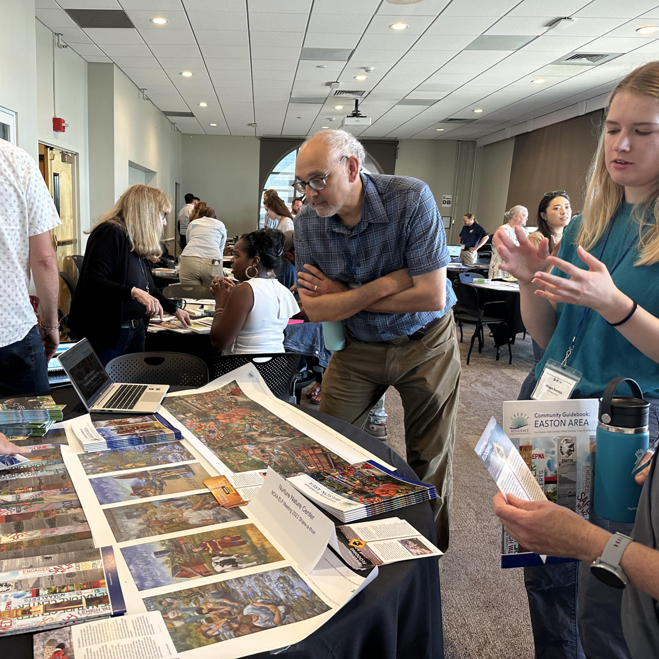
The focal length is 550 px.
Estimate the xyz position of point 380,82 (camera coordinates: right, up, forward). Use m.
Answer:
(0.79, 3.85, 8.60)

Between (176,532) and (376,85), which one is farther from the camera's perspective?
(376,85)

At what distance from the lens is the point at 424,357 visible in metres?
2.03

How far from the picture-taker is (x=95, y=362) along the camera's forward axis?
1.76 m

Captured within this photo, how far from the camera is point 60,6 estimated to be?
5.63 m

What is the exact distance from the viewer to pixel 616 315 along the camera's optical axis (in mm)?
1052

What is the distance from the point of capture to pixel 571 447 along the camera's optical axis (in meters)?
1.07

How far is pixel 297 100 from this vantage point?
1010cm

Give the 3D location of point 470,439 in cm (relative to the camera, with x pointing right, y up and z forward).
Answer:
(96, -75, 375)

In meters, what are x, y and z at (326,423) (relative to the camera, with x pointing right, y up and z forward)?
(-0.01, -0.28, 1.64)

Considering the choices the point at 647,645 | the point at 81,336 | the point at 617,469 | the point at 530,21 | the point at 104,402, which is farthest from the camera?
the point at 530,21

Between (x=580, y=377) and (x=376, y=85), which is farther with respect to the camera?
(x=376, y=85)

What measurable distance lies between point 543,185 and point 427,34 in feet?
20.1

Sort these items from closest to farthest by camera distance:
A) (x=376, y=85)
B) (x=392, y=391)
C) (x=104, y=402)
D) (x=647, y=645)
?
1. (x=647, y=645)
2. (x=104, y=402)
3. (x=392, y=391)
4. (x=376, y=85)

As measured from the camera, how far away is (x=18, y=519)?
3.34ft

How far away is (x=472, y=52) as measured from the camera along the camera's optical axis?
273 inches

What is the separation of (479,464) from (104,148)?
6.89 m

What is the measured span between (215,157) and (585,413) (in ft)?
50.9

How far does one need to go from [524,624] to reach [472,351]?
4704mm

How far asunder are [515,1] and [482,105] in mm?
5338

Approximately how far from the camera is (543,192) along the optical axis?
11.2 metres

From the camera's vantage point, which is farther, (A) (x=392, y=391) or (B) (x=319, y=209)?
(A) (x=392, y=391)

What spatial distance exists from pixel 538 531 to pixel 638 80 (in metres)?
0.92
